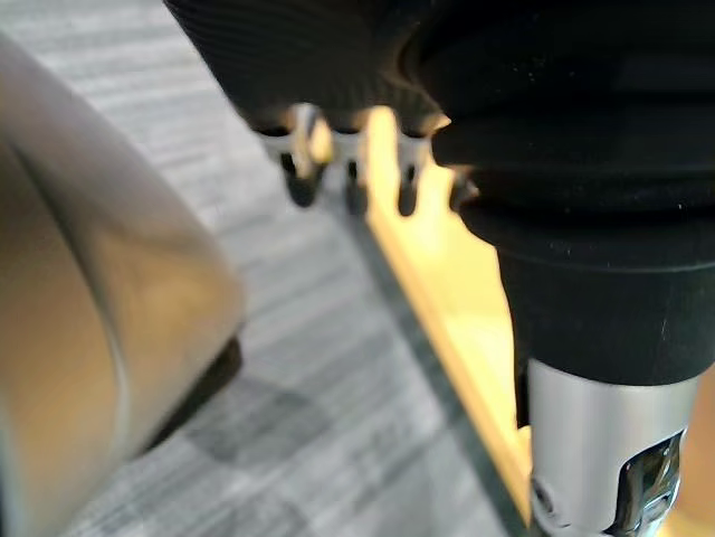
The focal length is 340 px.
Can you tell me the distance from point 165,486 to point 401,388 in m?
0.309

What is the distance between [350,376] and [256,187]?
30.9 cm

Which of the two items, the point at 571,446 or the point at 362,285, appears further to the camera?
the point at 362,285

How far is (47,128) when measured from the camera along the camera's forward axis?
0.332 ft

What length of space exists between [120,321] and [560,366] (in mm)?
115

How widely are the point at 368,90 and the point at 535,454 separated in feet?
0.311

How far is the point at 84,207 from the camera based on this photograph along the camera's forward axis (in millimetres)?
96

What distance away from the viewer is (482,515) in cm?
49.2

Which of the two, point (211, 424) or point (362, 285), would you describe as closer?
point (211, 424)

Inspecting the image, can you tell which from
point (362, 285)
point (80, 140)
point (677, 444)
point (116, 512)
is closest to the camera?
point (677, 444)

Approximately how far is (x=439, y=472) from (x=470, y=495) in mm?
62

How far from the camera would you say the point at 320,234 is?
1.693 feet

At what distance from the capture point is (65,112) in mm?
115

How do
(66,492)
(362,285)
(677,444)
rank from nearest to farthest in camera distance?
1. (677,444)
2. (66,492)
3. (362,285)

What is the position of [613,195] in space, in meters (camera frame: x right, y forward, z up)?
(0.033, 0.045, 0.012)

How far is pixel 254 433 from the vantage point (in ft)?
1.348

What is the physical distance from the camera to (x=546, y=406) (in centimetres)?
6.8

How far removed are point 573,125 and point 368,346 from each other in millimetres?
470

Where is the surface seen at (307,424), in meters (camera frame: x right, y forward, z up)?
(-0.077, 0.437, -0.187)

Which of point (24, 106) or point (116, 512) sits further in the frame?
point (116, 512)

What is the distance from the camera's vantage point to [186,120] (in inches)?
18.97

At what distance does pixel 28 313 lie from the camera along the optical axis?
7.7cm

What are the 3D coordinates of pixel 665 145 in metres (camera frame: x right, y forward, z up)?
(0.036, 0.040, 0.016)
